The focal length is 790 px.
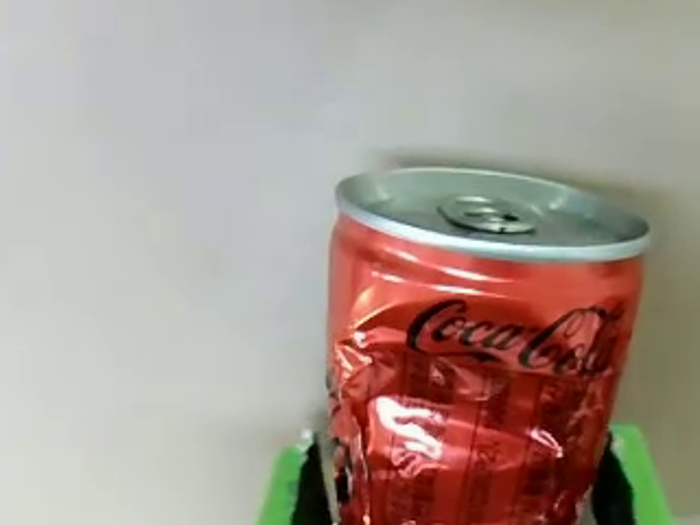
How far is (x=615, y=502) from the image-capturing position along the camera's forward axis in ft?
0.405

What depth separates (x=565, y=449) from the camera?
11.5 centimetres

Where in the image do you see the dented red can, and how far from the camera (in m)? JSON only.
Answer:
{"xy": [473, 390], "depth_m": 0.110}

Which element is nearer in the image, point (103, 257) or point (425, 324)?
point (425, 324)

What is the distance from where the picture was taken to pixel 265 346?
0.165 m

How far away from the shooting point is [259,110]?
0.156 m

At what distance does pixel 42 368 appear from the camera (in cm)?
17.8

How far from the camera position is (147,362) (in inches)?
6.74

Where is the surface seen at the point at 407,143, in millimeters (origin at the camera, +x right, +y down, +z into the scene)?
(11, -23, 151)

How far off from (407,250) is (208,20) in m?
0.076

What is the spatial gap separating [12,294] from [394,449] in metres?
0.106

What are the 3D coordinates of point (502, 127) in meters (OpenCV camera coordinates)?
(0.028, -0.025, 0.147)

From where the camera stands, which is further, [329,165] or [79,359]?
[79,359]

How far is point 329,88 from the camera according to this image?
152mm

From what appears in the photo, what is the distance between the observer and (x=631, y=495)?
0.115m

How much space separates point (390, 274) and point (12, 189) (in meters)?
0.104

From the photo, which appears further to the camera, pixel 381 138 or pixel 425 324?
pixel 381 138

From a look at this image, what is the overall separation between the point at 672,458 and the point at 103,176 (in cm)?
13.3
